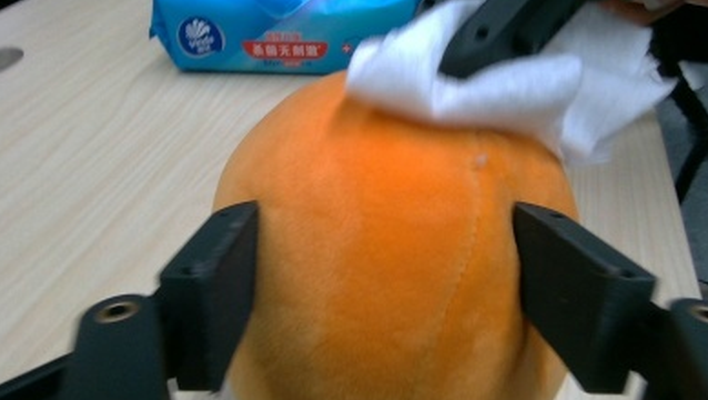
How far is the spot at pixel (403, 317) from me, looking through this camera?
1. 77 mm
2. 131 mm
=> 1. 77 mm
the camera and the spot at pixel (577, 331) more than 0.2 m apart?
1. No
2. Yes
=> 1. No
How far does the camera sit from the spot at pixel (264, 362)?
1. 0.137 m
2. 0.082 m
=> 2. 0.082 m
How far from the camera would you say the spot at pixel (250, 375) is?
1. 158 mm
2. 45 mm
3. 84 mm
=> 3. 84 mm
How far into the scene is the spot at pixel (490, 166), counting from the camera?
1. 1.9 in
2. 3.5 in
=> 2. 3.5 in
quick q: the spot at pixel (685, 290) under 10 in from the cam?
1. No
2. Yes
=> 2. Yes
